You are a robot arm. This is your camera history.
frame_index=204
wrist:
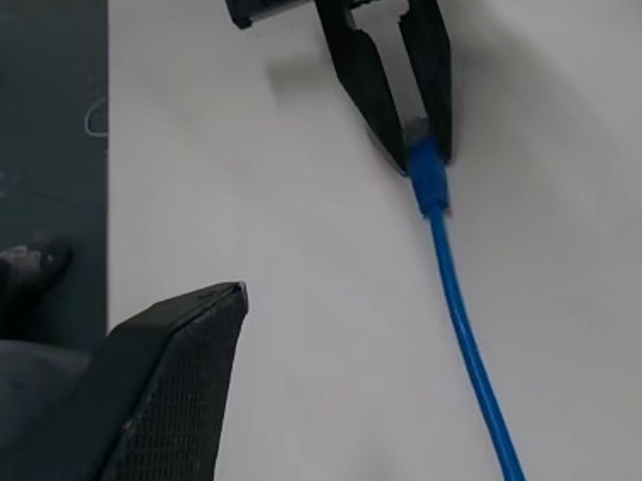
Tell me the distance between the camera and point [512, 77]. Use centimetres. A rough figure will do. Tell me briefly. The distance between the lens and point [512, 77] is 26cm.
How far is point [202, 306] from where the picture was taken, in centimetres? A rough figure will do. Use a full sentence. From where the picture was taken, point [202, 306] is about 9cm away.
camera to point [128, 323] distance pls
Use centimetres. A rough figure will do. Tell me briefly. From the lens, point [128, 323] is about 8cm away.
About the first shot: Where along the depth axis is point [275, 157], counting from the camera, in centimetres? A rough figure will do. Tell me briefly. From the lens, point [275, 157] is about 26cm away.
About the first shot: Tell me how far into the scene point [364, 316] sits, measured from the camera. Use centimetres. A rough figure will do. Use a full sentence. The distance between the camera and point [364, 316] comes out to 21cm.
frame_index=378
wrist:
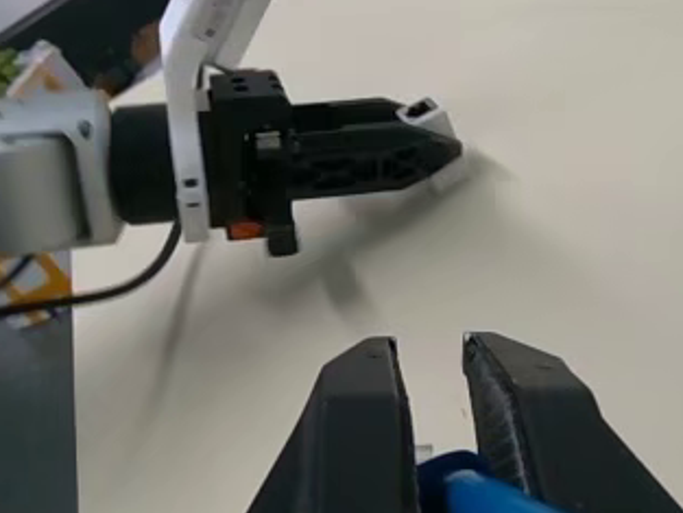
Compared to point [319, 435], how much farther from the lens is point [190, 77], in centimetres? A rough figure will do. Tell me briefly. The depth of point [190, 77] exceeds that of point [319, 435] by 24cm.
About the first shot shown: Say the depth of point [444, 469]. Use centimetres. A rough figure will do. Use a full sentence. Relative to the camera, point [444, 469] sits at a depth of 18cm.
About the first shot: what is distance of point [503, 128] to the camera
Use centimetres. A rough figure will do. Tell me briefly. Measured from the camera, point [503, 128] is 25cm away.
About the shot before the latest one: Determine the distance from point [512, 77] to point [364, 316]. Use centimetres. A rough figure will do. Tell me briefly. Point [512, 77] and point [364, 316] are 12cm apart.
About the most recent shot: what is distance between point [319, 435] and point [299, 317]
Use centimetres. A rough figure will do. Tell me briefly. Straight-line distance, point [319, 435] to point [299, 317]: 28cm.
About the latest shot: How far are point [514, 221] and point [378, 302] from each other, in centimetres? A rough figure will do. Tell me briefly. Point [514, 221] and point [378, 302] sit about 6cm from each other.
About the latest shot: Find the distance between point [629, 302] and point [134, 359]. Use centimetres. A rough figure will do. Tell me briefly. The estimated distance from point [134, 359] to point [629, 302] is 22cm.
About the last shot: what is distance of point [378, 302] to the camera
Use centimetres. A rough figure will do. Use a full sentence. The distance between the camera and point [378, 302] comes out to 33cm.
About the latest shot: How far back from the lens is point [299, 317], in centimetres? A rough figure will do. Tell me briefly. Along the camera's viewing axis, point [299, 317] is 35cm out.
